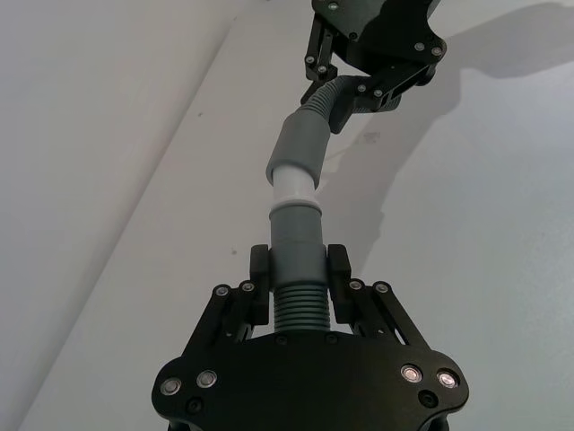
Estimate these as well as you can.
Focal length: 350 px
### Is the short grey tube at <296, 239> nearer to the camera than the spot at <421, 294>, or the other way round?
The short grey tube at <296, 239>.

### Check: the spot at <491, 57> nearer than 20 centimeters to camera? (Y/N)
N.

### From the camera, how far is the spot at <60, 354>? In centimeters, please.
30.8 centimeters.

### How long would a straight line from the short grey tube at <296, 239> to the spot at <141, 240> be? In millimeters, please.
286 millimeters.

